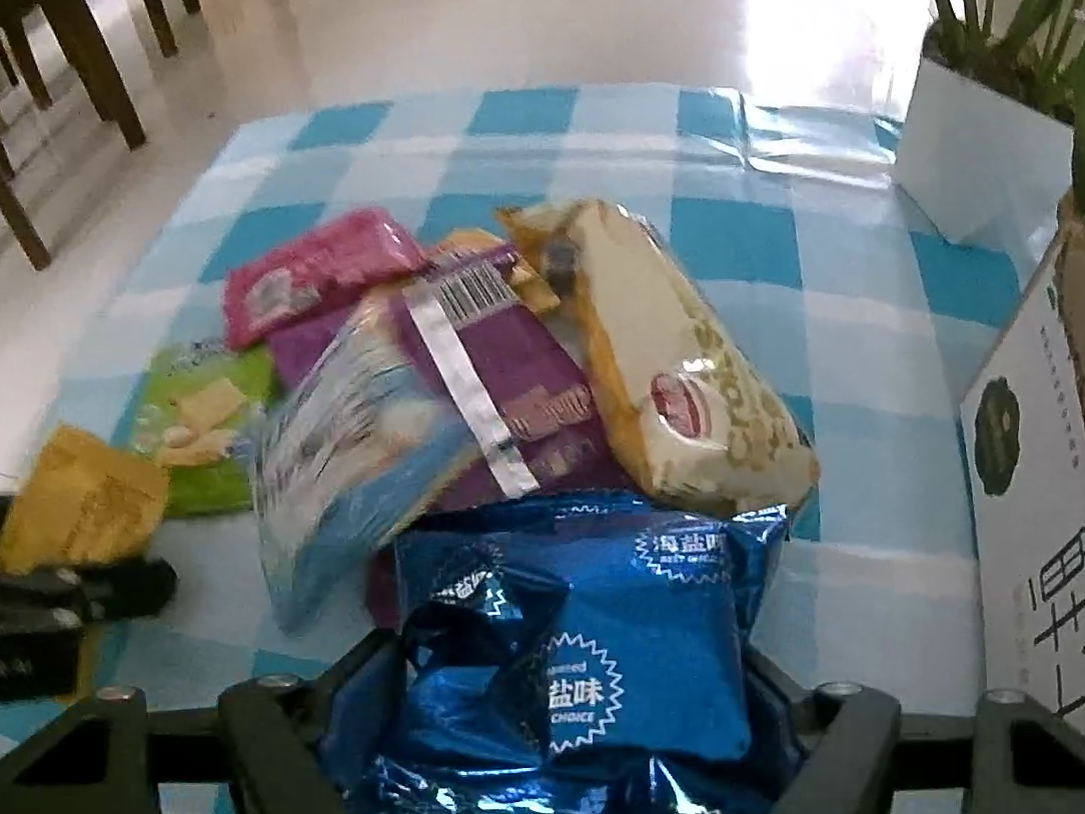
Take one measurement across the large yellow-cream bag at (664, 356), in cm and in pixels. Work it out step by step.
Real size ≈ 3.9 cm
Opposite edges: (599, 406), (717, 317)
Apparent size = √((717 − 599)² + (406 − 317)²) = 148 px
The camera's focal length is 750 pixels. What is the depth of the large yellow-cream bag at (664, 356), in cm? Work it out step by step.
Distance = focal length × real size ÷ apparent size = 750 × 3.9 ÷ 148 = 19.8 cm
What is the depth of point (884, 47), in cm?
110.6
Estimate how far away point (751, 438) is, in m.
0.181
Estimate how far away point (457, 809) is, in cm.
10.6
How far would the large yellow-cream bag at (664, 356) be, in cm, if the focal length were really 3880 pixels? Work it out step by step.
Distance = focal length × real size ÷ apparent size = 3880 × 3.9 ÷ 148 = 102.2 cm
